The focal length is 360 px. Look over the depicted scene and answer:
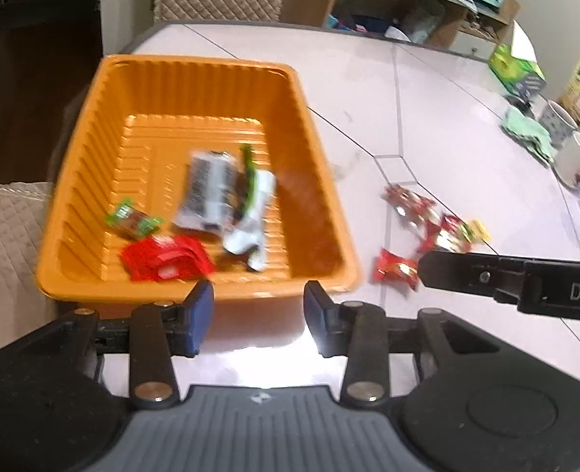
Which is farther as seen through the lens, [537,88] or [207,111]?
[537,88]

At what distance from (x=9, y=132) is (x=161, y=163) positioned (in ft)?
4.522

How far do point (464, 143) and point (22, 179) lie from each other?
1.382 m

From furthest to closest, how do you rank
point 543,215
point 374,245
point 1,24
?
point 1,24
point 543,215
point 374,245

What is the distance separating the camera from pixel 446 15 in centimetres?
115.1

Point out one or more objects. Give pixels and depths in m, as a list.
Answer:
- green cloth (526, 130): 0.565 m
- white-and-green wrapper (252, 208): 0.303 m
- tissue box (514, 72): 0.689 m
- black-and-white packet (209, 188): 0.305 m
- small green candy (131, 222): 0.277 m
- red packet (165, 256): 0.257 m

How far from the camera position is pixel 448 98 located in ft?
1.913

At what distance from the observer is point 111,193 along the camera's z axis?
0.301 metres

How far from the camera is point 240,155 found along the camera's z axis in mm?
368

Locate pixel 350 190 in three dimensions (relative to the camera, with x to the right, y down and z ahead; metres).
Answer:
(0.065, -0.048, 0.386)

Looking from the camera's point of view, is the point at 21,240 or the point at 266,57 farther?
the point at 21,240

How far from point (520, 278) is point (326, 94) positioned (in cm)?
42.4

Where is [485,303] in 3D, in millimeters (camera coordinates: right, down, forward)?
(212, 77, 347)

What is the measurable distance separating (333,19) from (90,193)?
1.129 m

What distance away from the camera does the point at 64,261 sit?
204 mm

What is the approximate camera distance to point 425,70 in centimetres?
63.0

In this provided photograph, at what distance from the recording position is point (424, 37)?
126.3 centimetres

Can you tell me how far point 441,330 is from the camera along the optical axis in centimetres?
8.5
